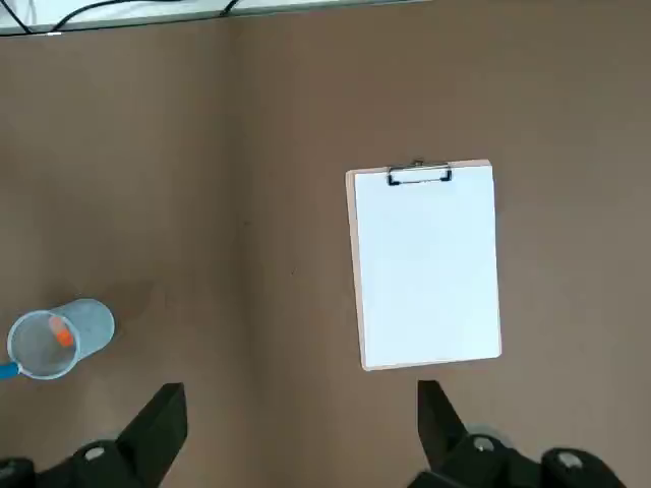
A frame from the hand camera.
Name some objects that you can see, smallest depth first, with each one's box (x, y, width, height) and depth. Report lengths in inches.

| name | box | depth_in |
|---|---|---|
| light blue cup | [0, 299, 115, 81] | 20.7 |
| orange marker | [49, 316, 25, 32] | 21.4 |
| clipboard with white paper | [346, 160, 155, 210] | 23.6 |

